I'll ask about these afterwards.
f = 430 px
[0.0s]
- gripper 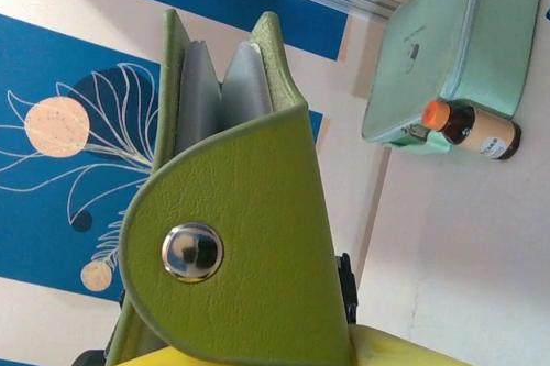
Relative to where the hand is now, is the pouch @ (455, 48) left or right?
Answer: Right.
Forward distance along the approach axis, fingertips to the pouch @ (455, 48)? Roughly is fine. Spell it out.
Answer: Forty-one centimetres.
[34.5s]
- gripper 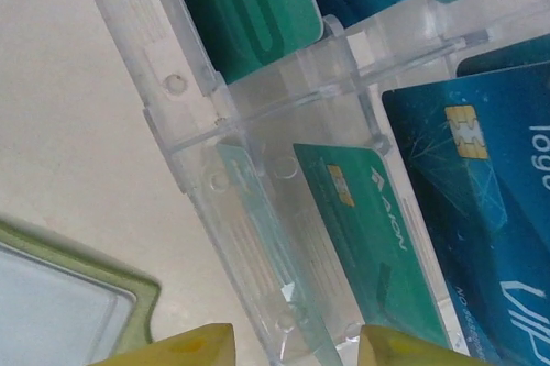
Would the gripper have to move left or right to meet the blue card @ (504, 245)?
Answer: Right.
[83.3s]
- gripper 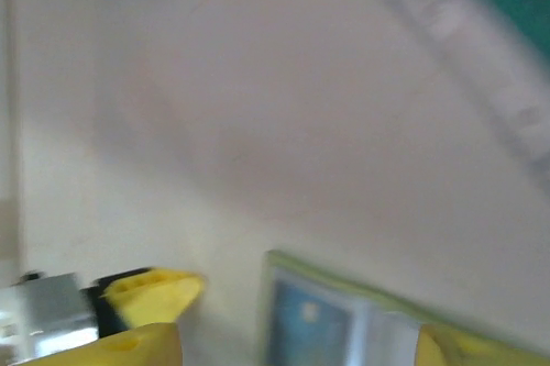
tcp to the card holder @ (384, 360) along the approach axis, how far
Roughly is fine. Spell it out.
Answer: Eight centimetres.
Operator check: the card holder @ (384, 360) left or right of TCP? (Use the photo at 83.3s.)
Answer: Right.
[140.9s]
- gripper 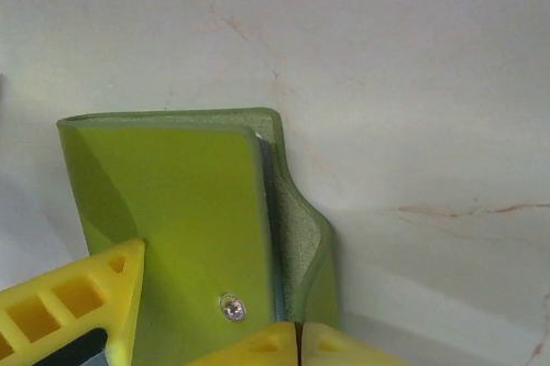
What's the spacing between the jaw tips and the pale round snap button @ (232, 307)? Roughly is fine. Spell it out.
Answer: Three centimetres.
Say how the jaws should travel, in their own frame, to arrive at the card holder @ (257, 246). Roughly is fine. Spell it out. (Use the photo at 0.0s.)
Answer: One centimetre left, three centimetres up, one centimetre back.
